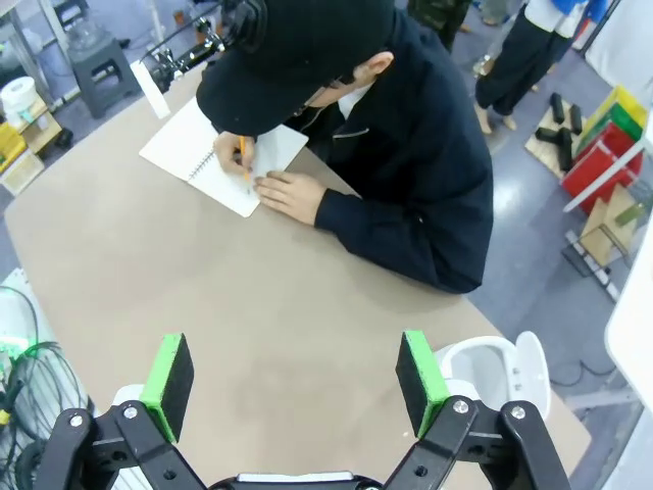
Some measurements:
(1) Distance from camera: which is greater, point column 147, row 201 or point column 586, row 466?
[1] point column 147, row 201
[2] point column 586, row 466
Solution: [2] point column 586, row 466
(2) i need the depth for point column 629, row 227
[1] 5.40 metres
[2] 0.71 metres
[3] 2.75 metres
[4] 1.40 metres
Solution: [4] 1.40 metres
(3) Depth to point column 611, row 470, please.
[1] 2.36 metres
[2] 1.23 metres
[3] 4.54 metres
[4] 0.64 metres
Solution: [2] 1.23 metres
